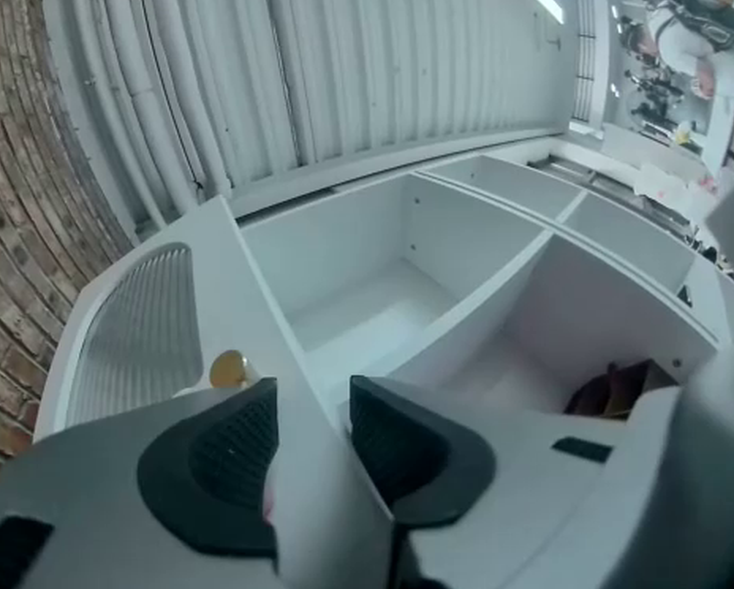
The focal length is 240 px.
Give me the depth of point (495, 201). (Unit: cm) 38.8
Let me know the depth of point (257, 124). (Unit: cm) 96.8
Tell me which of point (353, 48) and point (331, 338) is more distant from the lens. point (353, 48)
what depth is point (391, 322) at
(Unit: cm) 51.9
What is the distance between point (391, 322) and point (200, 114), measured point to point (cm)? 88.7
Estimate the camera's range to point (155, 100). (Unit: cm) 42.6
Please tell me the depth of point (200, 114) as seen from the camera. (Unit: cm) 54.0
